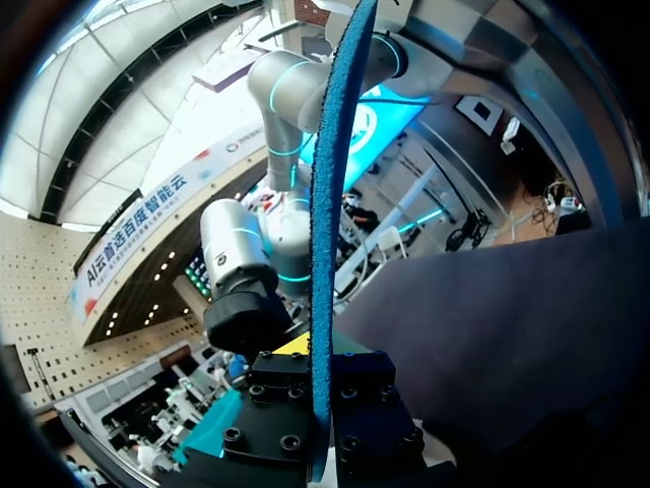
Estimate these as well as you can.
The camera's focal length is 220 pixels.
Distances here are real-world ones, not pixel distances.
**Question:** Can you measure pixel (479, 393) to pixel (455, 202)? Roughly is fine.
**Answer:** 9 ft

**Question:** Can you measure the insole at (330, 203) to pixel (440, 360)? Roughly is fine.
**Answer:** 1 ft

**Question:** Can you measure pixel (150, 262) to pixel (456, 401)? Roughly is fine.
**Answer:** 24 ft

**Question:** Can you measure pixel (464, 218) to pixel (150, 312)? Roughly is fine.
**Answer:** 31 ft

**Question:** What's the depth to pixel (150, 312)? Roughly is fine.
**Answer:** 19 ft

**Question:** What depth does the camera see pixel (455, 202) at? Roughly is fine.
**Answer:** 8 ft

**Question:** Depth comparison between pixel (456, 401) and the insole at (330, 203): which is farther?
**Answer:** pixel (456, 401)

**Question:** Which is nearer in depth, pixel (479, 393) or pixel (150, 262)?
**Answer:** pixel (479, 393)

